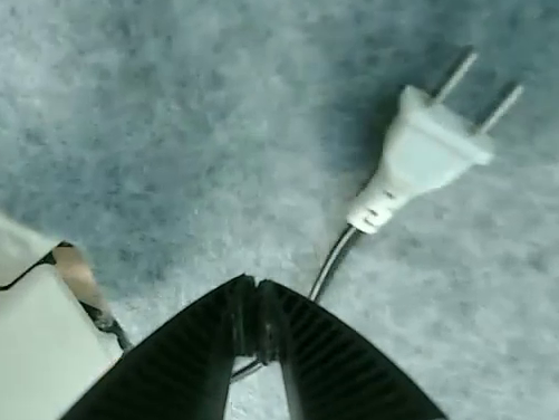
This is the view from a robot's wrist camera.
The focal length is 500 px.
Looking at this photo, would you say the spot at (349, 302) is nearer to the camera than the spot at (519, 16)? no
What is the depth value of the spot at (208, 105)? Use centimetres. Round it. 14 centimeters
checking depth order, the spot at (259, 230) or the white two-prong plug at (426, 143) nearer the camera? the white two-prong plug at (426, 143)
How far off is the spot at (259, 333) from the white two-prong plug at (426, 143)? Use centimetres. Round it. 6 centimeters
